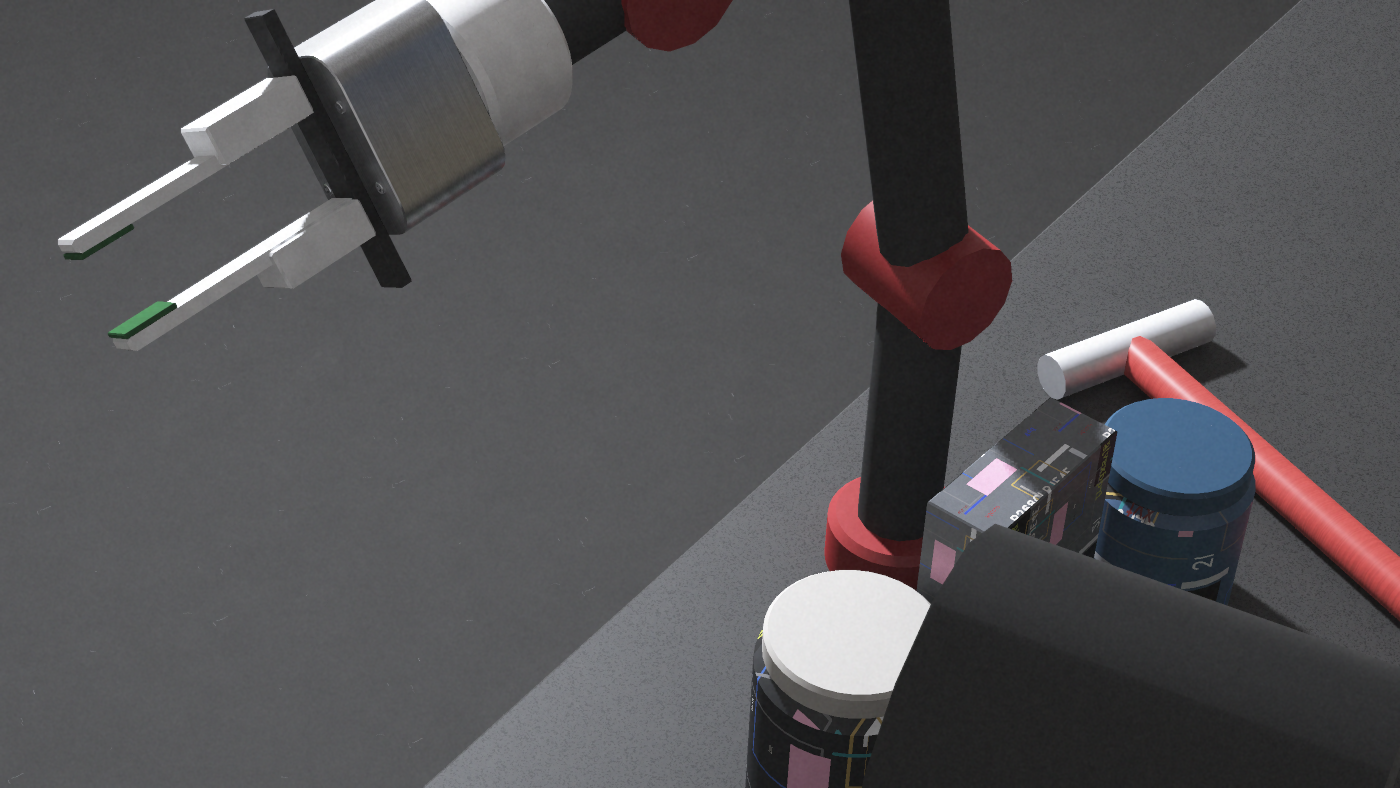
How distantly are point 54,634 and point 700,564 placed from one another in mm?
1201

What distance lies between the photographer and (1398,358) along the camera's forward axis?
54.50 inches

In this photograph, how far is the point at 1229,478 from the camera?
1142 mm

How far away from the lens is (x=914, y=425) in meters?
1.15

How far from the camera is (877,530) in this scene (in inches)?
47.28

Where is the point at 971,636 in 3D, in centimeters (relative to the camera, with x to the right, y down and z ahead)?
(6.6, 5.9, 57.3)

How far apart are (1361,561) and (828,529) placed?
27.8cm

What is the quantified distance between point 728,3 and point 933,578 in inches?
10.80

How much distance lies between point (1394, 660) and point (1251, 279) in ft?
1.06

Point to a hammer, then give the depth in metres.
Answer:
[1273, 472], 1.267 metres

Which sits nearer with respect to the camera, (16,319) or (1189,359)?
(1189,359)

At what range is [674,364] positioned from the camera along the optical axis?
2.60 metres

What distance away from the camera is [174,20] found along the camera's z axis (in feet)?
10.25

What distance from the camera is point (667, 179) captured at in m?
2.87

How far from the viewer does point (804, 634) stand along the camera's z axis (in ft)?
3.38

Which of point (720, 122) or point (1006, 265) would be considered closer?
point (1006, 265)

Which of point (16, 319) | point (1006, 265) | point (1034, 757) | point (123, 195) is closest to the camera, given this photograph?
point (1034, 757)

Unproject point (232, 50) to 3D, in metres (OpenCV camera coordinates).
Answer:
(-0.612, -0.450, 3.071)
